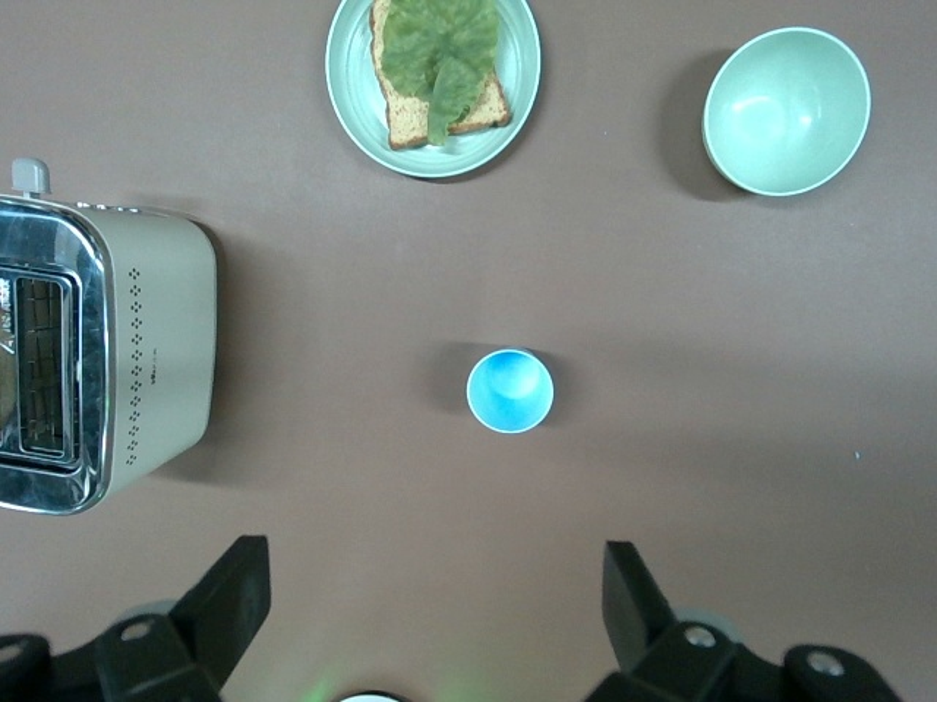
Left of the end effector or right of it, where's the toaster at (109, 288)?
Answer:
Left.
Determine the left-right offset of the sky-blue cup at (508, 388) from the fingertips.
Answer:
Right 1.8 inches.
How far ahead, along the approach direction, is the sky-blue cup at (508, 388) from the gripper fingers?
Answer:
16.8 inches.
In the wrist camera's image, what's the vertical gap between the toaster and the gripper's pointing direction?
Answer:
Up 3.6 inches.
